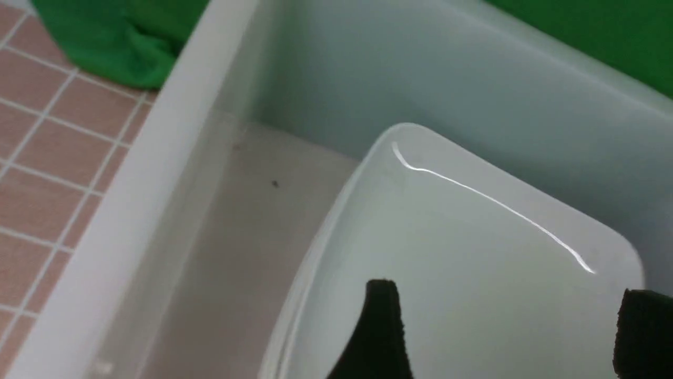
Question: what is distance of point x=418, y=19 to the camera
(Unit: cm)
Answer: 26.7 cm

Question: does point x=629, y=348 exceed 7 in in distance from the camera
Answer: No

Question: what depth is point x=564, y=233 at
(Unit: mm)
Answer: 341 mm

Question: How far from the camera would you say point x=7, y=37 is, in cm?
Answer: 30.9 cm

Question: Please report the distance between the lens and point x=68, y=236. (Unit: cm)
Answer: 27.1 cm

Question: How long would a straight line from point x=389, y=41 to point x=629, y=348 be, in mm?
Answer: 222 mm

